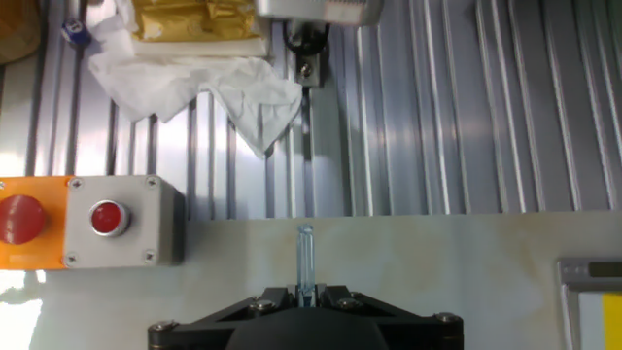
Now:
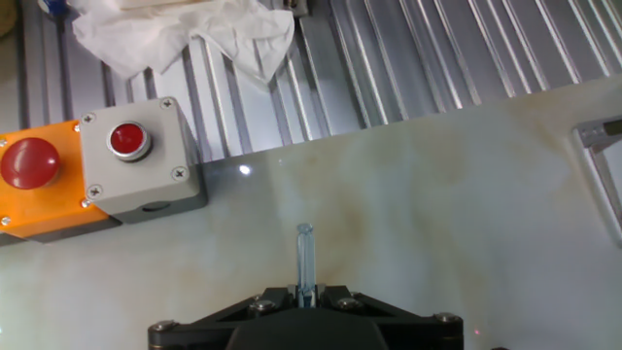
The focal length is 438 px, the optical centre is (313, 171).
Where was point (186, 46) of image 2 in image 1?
[194, 98]
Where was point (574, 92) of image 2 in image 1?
[570, 221]
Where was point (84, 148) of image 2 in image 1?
[68, 213]
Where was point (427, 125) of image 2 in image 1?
[410, 225]
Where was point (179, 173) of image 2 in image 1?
[149, 256]
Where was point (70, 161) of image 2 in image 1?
[57, 215]
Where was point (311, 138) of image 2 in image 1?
[294, 215]
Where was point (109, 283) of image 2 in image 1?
[79, 319]
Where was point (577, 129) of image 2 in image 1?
[561, 263]
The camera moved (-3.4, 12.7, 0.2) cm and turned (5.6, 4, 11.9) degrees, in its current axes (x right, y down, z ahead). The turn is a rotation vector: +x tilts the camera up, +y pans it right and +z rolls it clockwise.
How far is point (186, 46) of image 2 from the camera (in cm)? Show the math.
In image 1: (194, 98)
Lens distortion: small
Corrected for the turn = (194, 98) rotated by (-5.6, -4, -11.9) degrees = (154, 170)
Disparity in y = 170 − 46 = 124 px
Pixels from centre = 170 − 171 = -1 px
Depth = (focal length × move down − pixels from centre × move ahead) / disparity = (438 × 12.7 − (-1) × 0.2) / 124 = (5562.6 − (-0.2)) / 124 = 5562.8 / 124 = 44.9 cm
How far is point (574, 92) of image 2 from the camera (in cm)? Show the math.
In image 1: (570, 221)
Lens distortion: small
Corrected for the turn = (570, 221) rotated by (-5.6, -4, -11.9) degrees = (542, 212)
Disparity in y = 212 − 92 = 120 px
Pixels from centre = 212 − 171 = 41 px
Depth = (focal length × move down − pixels from centre × move ahead) / disparity = (438 × 12.7 − 41 × 0.2) / 120 = (5562.6 − 8.2) / 120 = 5554.4 / 120 = 46.3 cm
